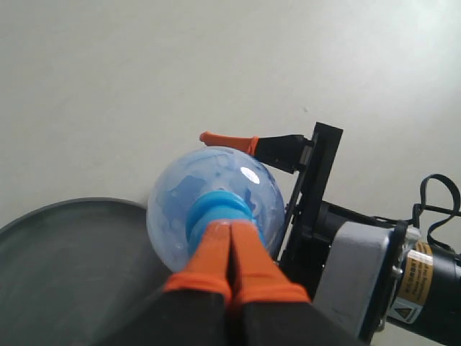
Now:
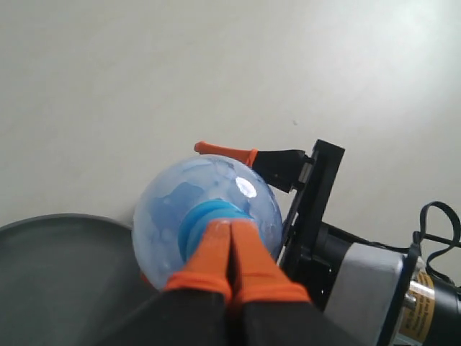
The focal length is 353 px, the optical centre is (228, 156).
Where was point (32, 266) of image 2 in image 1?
[66, 245]
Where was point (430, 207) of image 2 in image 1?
[430, 179]
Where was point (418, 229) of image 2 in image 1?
[419, 201]
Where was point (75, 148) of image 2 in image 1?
[97, 141]
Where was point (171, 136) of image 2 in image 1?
[182, 126]
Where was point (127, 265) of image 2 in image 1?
[149, 242]
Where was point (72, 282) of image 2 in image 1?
[101, 258]
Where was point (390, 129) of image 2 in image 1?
[387, 110]
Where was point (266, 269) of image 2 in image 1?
on the gripper
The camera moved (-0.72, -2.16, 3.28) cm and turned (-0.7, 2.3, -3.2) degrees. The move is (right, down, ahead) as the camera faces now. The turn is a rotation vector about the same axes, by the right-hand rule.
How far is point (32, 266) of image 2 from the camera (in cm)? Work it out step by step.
Same point in image 1: (66, 245)
Lens distortion: small
Corrected for the turn = (66, 245) rotated by (0.7, -2.3, 3.2) degrees = (44, 232)
Parallax in y = 232 − 266 = -34 px
Pixels from centre = 232 − 156 = 76 px
Depth = (focal length × move down − pixels from centre × move ahead) / parallax = (353 × (-2.16) − 76 × 3.28) / (-34) = (-762.48 − 249.28) / (-34) = -1011.76 / (-34) = 29.8 cm
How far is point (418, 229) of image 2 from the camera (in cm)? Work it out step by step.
Same point in image 1: (419, 201)
Lens distortion: small
Corrected for the turn = (419, 201) rotated by (0.7, -2.3, 3.2) degrees = (398, 206)
Parallax in y = 206 − 229 = -23 px
Pixels from centre = 206 − 156 = 50 px
Depth = (focal length × move down − pixels from centre × move ahead) / parallax = (353 × (-2.16) − 50 × 3.28) / (-23) = (-762.48 − 164) / (-23) = -926.48 / (-23) = 40.3 cm
